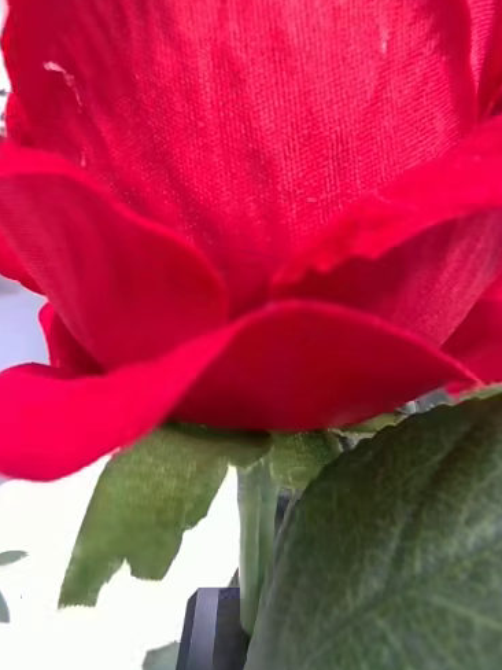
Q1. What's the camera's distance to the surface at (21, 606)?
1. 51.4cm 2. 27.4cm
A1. 1

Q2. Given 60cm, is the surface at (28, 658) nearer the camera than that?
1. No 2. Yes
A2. 2

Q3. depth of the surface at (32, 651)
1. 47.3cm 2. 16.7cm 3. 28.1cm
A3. 1

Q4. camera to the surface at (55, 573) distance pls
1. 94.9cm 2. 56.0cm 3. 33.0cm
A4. 2

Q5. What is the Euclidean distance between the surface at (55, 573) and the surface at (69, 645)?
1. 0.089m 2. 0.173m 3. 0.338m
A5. 1

